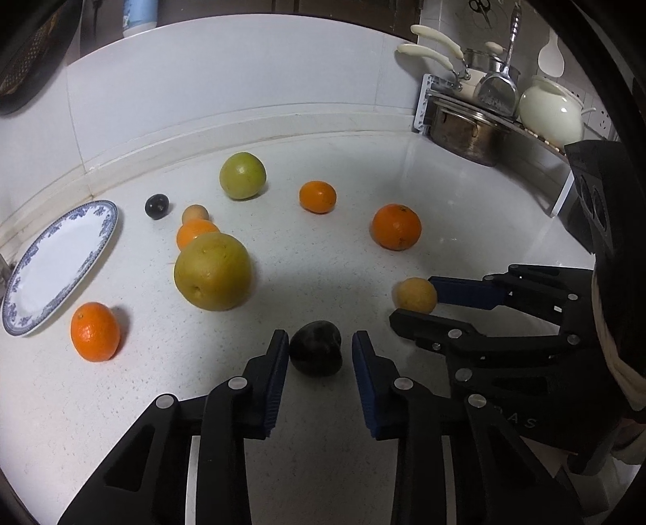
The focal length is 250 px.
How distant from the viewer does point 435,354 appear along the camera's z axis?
14.1 centimetres

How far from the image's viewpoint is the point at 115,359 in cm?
11.9

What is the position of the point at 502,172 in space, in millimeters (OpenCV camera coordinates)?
(441, -247, 446)

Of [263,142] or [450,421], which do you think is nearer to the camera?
[450,421]

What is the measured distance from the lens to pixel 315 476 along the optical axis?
0.304ft

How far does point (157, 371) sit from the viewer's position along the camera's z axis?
12.1 centimetres

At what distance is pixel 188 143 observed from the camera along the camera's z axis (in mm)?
323

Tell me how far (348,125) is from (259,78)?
212mm

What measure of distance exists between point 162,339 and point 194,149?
1.101 ft

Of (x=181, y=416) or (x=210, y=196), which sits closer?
(x=181, y=416)

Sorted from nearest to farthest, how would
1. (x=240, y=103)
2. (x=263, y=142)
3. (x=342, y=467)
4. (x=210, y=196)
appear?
(x=342, y=467), (x=210, y=196), (x=240, y=103), (x=263, y=142)

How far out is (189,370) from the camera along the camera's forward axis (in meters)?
0.12

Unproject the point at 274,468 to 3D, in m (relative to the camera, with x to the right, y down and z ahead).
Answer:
(-0.023, 0.096, 0.094)

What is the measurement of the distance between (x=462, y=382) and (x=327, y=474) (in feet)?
0.26

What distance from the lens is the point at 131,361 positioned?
12.1 cm

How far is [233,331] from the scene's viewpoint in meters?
0.15

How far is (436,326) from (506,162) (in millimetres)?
689

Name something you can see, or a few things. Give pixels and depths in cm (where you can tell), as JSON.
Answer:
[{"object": "blue-rimmed plate", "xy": [60, 266]}, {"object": "dark plum", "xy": [316, 353], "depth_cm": 11.7}, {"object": "white teapot", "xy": [551, 110]}, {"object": "white counter", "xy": [323, 275], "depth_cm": 18.3}]
